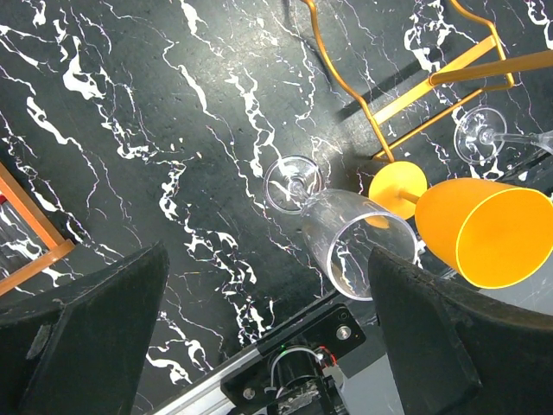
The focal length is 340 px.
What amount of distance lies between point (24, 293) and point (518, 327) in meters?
0.454

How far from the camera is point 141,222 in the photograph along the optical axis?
373mm

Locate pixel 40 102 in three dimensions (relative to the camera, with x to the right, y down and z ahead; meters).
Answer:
(-0.224, -0.105, 0.327)

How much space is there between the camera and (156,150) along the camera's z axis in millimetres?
355

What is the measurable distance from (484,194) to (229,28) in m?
0.273

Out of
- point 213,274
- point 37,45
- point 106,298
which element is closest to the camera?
point 106,298

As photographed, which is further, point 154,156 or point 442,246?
point 154,156

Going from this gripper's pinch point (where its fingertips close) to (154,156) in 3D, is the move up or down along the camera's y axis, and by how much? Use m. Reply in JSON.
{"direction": "up", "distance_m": 0.075}

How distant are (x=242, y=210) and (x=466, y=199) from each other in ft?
0.731

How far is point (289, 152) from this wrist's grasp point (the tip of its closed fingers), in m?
0.242

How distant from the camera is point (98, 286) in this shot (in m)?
0.094

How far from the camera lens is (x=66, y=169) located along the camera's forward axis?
346 millimetres

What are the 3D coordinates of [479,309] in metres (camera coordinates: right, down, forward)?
(0.048, 0.023, 0.078)

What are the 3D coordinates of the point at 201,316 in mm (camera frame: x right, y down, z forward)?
(-84, 130, 414)

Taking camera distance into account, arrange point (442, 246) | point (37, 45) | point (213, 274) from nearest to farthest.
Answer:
point (442, 246) < point (37, 45) < point (213, 274)

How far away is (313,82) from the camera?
35.9 centimetres

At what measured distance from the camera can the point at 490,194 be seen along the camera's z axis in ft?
0.788

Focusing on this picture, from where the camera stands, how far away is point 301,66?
0.353m

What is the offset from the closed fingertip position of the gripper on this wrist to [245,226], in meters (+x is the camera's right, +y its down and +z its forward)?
(-0.026, 0.000, 0.242)

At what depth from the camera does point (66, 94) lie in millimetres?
328

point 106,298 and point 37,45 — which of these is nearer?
point 106,298

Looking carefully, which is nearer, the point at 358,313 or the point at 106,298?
the point at 106,298

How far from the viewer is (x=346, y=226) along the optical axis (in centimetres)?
18.0

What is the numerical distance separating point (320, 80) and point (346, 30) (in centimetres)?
5.7

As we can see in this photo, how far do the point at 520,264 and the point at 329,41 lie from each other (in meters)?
0.272

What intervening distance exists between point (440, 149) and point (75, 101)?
402 millimetres

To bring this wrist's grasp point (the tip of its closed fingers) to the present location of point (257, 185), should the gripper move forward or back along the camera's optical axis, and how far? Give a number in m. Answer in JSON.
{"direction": "forward", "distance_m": 0.231}
